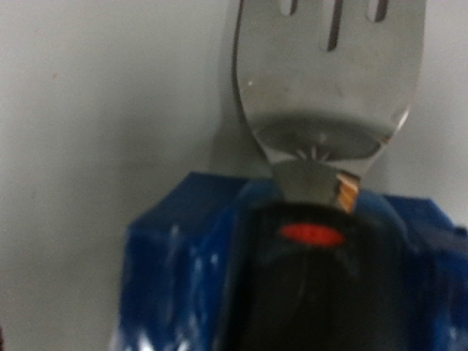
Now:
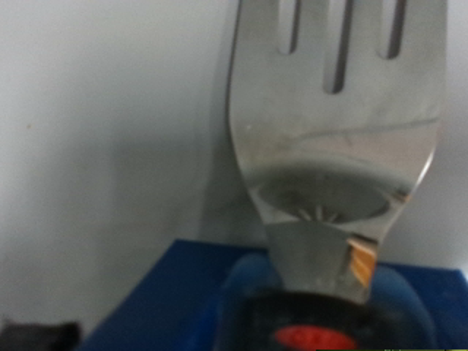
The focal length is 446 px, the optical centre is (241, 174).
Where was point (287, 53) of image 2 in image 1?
[288, 14]
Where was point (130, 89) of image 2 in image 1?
[147, 46]
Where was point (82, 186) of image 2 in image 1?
[103, 130]
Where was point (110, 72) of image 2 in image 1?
[129, 30]
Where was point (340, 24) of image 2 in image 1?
out of view
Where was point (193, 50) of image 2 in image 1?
[204, 13]
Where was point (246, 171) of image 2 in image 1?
[251, 118]
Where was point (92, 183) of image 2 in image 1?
[113, 128]
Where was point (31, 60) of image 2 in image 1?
[56, 17]
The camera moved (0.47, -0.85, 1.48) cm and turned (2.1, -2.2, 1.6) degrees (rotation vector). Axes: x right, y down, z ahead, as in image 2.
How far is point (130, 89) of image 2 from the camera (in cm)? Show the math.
Same point in image 1: (147, 46)
Lens distortion: small
Corrected for the turn = (147, 46) rotated by (-2.1, 2.2, -1.6) degrees = (162, 67)
Disparity in x = 162 - 130 = 32 px
Pixels from centre = 162 - 241 = -79 px
Depth = (focal length * move right - pixels from centre * move ahead) / disparity = (446 * 0.47 - (-79) * 1.48) / 32 = (209.62 - (-116.92)) / 32 = 326.54 / 32 = 10.2 cm
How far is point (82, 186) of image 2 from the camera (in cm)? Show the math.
Same point in image 1: (103, 130)
Lens distortion: small
Corrected for the turn = (103, 130) rotated by (-2.1, 2.2, -1.6) degrees = (121, 150)
Disparity in x = 121 - 82 = 39 px
Pixels from centre = 121 - 241 = -120 px
Depth = (focal length * move right - pixels from centre * move ahead) / disparity = (446 * 0.47 - (-120) * 1.48) / 39 = (209.62 - (-177.6)) / 39 = 387.22 / 39 = 9.9 cm
